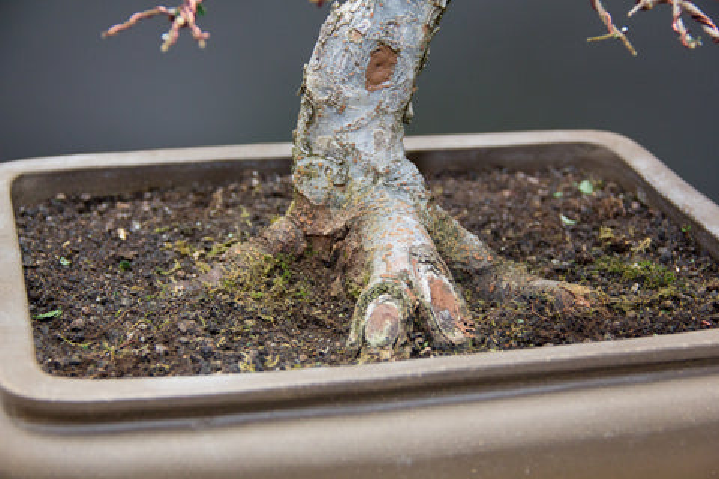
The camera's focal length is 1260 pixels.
Prompt: Camera-to-bark scar at pixel (381, 68) range? Use millimetres. Just the number.
Response: 539

Prompt: What's the z-distance of the exposed root at pixel (501, 270) from the camera? Use millimetres. Just the number.
Response: 556

Prompt: At what distance from the camera does point (495, 328) appear? Use millimetres. Just the number.
Response: 511

